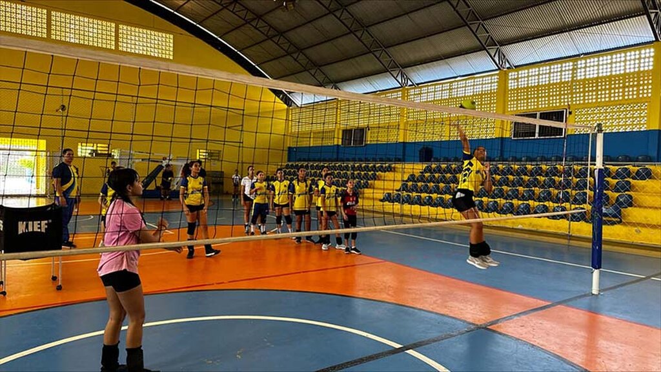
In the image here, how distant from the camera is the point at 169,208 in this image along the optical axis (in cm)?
1644

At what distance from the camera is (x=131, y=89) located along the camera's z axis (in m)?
19.0

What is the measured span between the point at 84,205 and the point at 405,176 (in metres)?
12.9

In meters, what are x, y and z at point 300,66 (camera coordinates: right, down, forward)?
(-1.66, -6.61, 23.27)

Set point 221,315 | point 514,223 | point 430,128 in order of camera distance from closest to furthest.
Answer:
point 221,315 < point 514,223 < point 430,128

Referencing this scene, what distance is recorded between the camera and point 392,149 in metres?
19.8

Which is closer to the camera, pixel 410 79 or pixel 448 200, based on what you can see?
pixel 448 200

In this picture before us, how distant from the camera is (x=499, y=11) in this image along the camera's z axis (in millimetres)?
15047

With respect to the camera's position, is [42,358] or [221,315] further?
[221,315]

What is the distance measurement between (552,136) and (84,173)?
18550mm

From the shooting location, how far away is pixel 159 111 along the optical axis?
20.2 meters

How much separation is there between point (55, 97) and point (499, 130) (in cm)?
1772

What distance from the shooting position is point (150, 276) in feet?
20.7

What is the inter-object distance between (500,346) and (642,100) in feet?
38.1

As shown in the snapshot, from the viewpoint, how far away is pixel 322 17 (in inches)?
744

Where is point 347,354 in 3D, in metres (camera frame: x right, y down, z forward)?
(0.15, 1.51, 3.77)

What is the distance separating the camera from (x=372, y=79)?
2161cm

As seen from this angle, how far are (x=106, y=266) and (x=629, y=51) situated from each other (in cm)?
1482

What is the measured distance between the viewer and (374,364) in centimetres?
358

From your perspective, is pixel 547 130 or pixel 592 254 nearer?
pixel 592 254

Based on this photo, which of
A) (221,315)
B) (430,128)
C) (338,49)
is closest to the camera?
(221,315)

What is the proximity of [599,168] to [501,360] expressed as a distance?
372cm

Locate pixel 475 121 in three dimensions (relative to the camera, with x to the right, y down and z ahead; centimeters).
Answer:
(525, -233, 1527)
